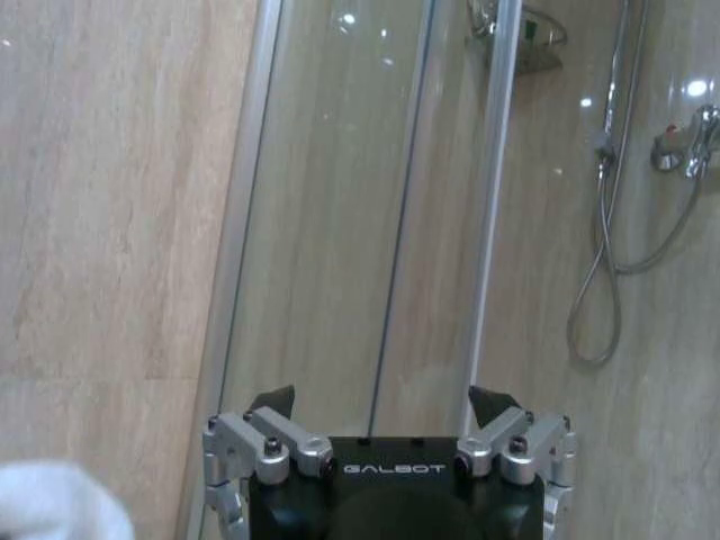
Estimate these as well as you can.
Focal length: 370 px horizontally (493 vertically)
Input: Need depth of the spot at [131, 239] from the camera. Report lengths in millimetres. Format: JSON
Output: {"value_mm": 576}
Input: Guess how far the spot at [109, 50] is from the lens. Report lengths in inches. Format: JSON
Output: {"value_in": 21}
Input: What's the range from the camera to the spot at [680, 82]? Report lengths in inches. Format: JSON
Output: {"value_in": 37}
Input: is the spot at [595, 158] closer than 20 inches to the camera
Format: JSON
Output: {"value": false}
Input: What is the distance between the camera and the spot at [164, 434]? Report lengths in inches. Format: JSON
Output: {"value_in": 25}
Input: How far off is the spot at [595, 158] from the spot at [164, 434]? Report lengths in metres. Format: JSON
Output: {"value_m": 1.15}
